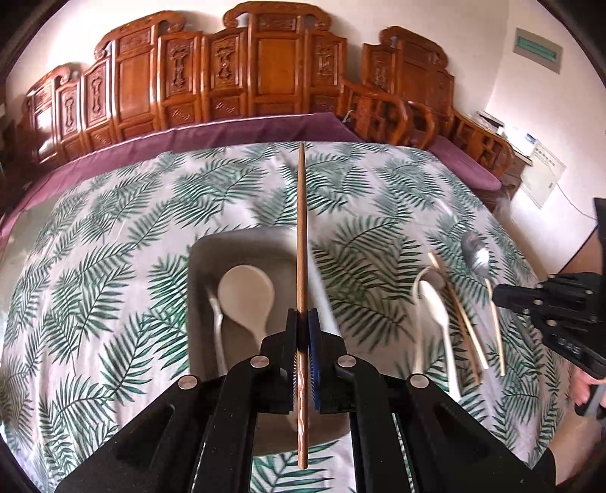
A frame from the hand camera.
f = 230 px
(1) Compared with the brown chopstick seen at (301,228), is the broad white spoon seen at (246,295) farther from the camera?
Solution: Yes.
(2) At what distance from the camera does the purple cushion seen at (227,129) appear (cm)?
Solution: The distance between the lens and the purple cushion seen at (227,129) is 81.7 cm.
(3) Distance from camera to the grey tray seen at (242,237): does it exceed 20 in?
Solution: No.
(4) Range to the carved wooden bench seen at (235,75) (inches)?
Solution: The carved wooden bench seen at (235,75) appears at a camera distance of 31.5 in.
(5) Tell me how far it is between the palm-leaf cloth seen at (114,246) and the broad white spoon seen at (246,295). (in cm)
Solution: The palm-leaf cloth seen at (114,246) and the broad white spoon seen at (246,295) sit about 24.7 cm from each other.
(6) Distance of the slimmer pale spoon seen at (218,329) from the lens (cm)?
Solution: The slimmer pale spoon seen at (218,329) has a depth from the camera of 21.1 cm.
